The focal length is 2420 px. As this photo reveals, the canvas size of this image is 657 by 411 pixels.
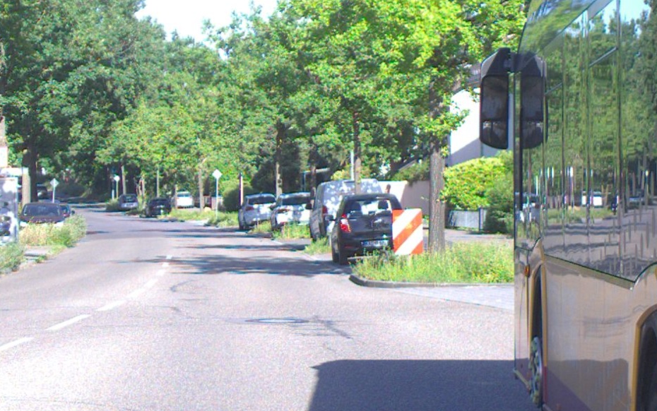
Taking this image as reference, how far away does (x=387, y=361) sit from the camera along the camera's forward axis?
2235 centimetres

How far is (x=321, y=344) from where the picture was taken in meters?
24.9

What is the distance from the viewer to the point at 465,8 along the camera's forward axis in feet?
131

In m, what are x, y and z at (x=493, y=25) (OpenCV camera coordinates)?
(2.83, -3.07, 41.69)

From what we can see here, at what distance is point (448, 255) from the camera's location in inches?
1623

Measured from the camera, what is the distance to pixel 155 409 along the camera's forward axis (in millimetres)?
17454

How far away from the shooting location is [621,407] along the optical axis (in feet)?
34.5

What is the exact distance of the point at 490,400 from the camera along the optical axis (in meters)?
18.2

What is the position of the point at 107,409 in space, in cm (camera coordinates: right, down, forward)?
(-160, 146, 1744)

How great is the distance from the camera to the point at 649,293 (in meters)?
9.47

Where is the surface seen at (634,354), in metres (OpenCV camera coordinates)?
(1.24, 0.61, 9.94)

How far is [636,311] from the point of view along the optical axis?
32.6 ft
